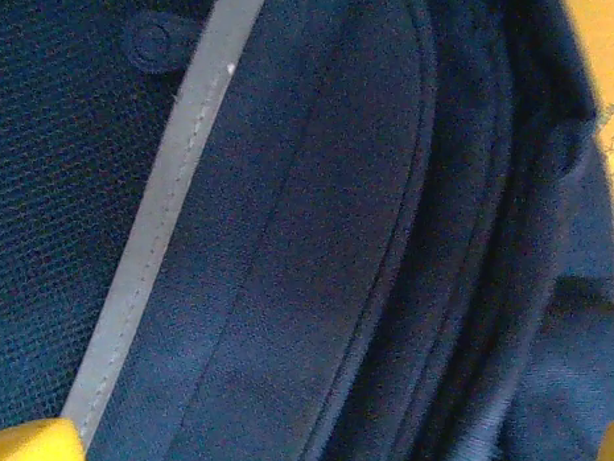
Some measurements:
What's the distance from my viewpoint to point <353, 424>? Round it.
Answer: 13 cm
What's the distance from my viewpoint to point <11, 13>? Round it.
Answer: 12 cm
how far away is point <353, 424> from point <52, 38>
Round it.
Answer: 12 cm
